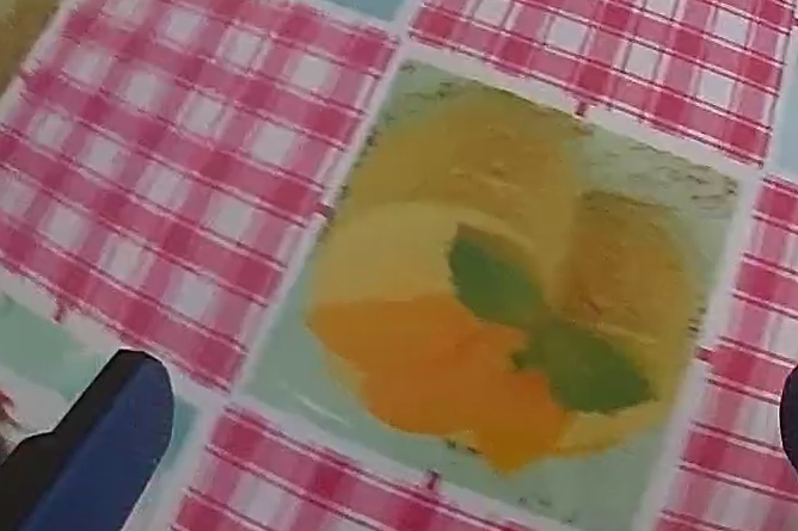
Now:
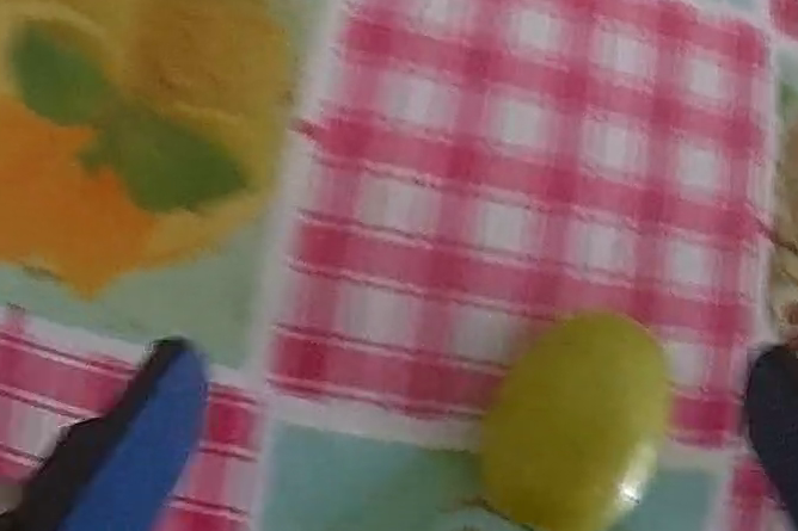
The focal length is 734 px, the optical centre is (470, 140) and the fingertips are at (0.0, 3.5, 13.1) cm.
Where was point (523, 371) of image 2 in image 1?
out of view
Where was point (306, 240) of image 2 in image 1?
[694, 446]
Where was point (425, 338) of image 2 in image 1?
[769, 528]
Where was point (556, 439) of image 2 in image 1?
out of view
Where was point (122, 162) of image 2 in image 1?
[547, 365]
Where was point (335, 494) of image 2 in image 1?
out of view
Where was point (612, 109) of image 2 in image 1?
out of view
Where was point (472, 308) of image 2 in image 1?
out of view
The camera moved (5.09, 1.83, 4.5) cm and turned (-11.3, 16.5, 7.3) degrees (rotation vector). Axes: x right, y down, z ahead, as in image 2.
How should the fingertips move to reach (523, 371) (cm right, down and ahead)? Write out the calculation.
Same point in image 1: out of view, so can't triangulate
Depth ≈ 14.3 cm
Right of the camera ≈ 1.1 cm
Down from the camera ≈ 4.7 cm
From the fingertips = (right, down, depth) - fingertips = (1.1, 4.7, 14.3) - (0.0, 3.5, 13.1) = (1.1, 1.2, 1.2) cm
Would closing now pinch that exact spot? maybe
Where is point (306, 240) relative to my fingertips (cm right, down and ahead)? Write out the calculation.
Same point in image 1: (694, 446)
Lens distortion: too large to triangulate
Depth ≈ 16.7 cm
Right of the camera = (x - centre x) · depth / focal length = (306 - 470) · 16.7 / 734 = -3.7 cm
Down from the camera = (y - centre y) · depth / focal length = (240 - 140) · 16.7 / 734 = 2.3 cm
From the fingertips = (right, down, depth) - fingertips = (-3.7, 2.3, 16.7) - (0.0, 3.5, 13.1) = (-3.7, -1.2, 3.6) cm
Would closing now pinch that exact spot? no
